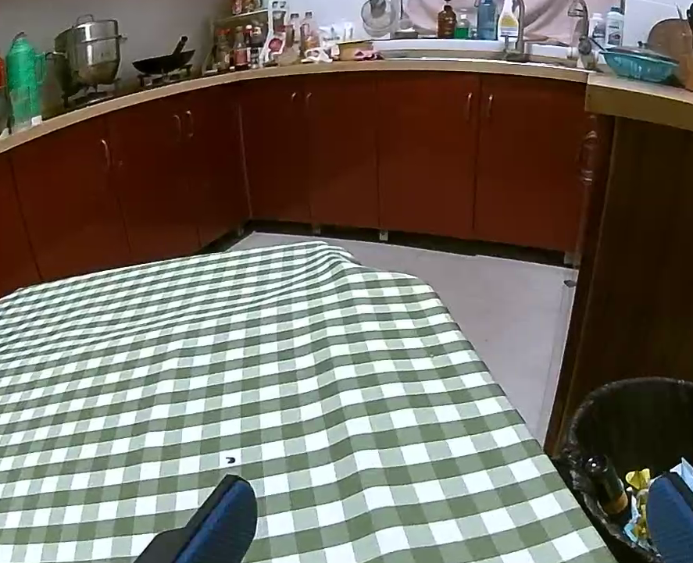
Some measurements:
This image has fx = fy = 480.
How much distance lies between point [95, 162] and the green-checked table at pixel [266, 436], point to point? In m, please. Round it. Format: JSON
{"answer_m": 1.5}
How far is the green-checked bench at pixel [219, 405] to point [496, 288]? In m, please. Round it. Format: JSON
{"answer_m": 1.5}
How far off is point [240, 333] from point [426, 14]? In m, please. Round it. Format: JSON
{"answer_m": 2.2}
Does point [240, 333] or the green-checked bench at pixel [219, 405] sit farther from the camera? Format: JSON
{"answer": "point [240, 333]"}
